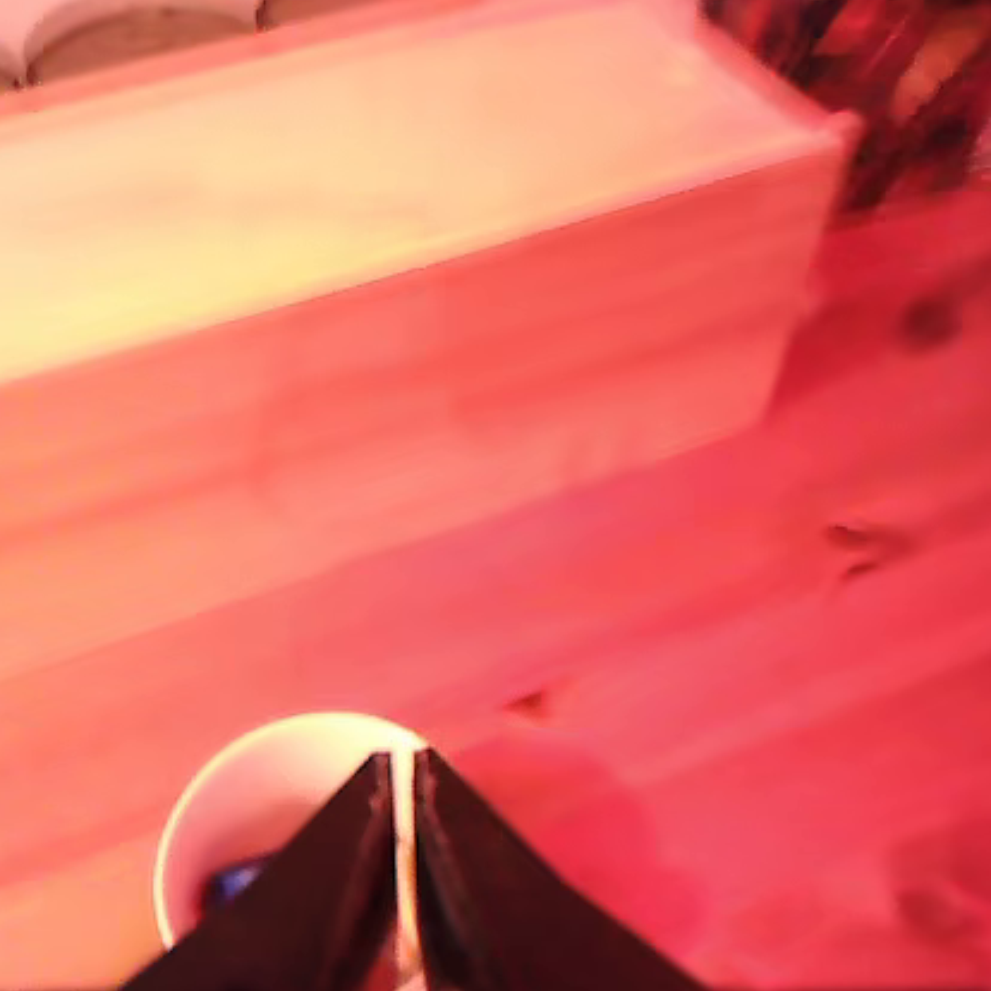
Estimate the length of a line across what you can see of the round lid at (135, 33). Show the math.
Actual size: about 9.5 cm
Opposite edges: (32, 58), (225, 12)
Size in the image = sqrt((225 - 32)^2 + (58 - 12)^2) = 198 px
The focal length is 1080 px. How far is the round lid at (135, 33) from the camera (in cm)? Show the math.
Distance from the camera = focal length * actual size / size in the image = 1080 * 9.5 / 198 = 51.8 cm
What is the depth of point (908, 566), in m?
0.41
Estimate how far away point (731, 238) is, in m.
0.38
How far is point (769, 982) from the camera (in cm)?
32.0
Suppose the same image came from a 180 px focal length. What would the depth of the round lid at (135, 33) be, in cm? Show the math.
Distance from the camera = focal length * actual size / size in the image = 180 * 9.5 / 198 = 8.6 cm
